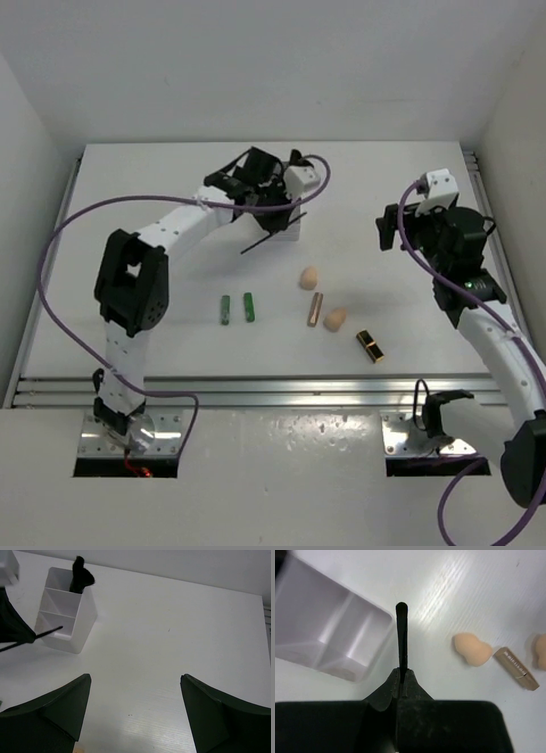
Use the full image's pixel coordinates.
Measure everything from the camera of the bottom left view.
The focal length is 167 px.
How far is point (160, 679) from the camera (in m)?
0.400
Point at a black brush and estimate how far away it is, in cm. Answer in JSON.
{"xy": [80, 577], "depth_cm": 33.4}
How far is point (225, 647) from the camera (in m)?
0.444
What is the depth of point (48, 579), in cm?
38.6
